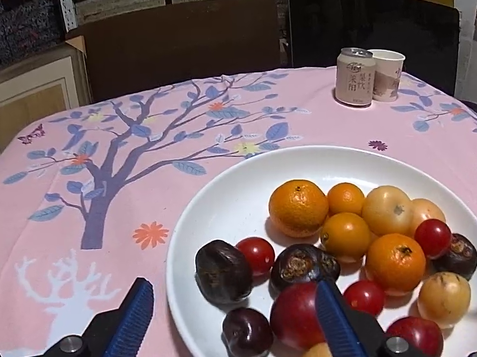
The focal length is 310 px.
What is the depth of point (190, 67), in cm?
119.4
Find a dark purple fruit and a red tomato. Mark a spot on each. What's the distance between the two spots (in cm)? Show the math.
Dark purple fruit: at (244, 328), depth: about 16.4 cm
Red tomato: at (256, 248), depth: about 20.9 cm
Offset in the image plane: about 4.0 cm
Depth offset = 20.9 - 16.4 = 4.5 cm
Distance = sqrt(offset in the image plane^2 + depth offset^2) = sqrt(4.0^2 + 4.5^2) = 6.0 cm
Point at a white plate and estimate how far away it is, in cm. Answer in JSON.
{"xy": [231, 210], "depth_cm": 26.2}
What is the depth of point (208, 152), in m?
0.377
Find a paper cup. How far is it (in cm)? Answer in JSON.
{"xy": [387, 60], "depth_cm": 42.5}
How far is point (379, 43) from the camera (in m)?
1.160
